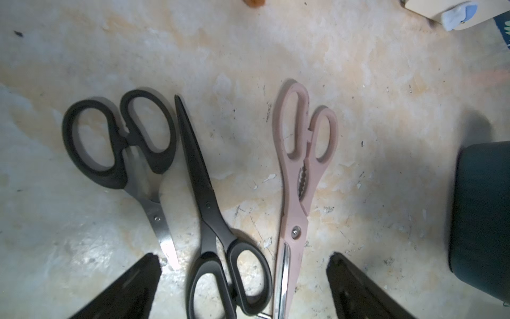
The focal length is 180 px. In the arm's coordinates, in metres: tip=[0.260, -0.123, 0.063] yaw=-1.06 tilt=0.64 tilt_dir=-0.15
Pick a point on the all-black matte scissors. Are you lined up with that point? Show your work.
All-black matte scissors: at (206, 204)
Where the gripper would land if lowered straight down: (224, 232)
Offset right in the picture: about -0.013 m
Offset up in the picture: about 0.021 m
Picture right, in the arm's axes = (cos(yaw), sin(yaw)) = (cos(-1.06), sin(-1.06)) = (0.489, -0.872)
Picture up, in the arm's axes = (-sin(yaw), cos(yaw)) = (0.872, 0.489)
Move = offset right * picture right + offset up * picture up = -0.013 * (0.489, -0.872) + 0.021 * (0.872, 0.489) = (0.012, 0.022) m
Target = tip + move = (0.260, -0.123) + (0.012, 0.022) = (0.272, -0.101) m
Length of the move = sqrt(0.012^2 + 0.022^2) = 0.025 m
Lined up (within 0.02 m)? 0.025 >= 0.02, so no
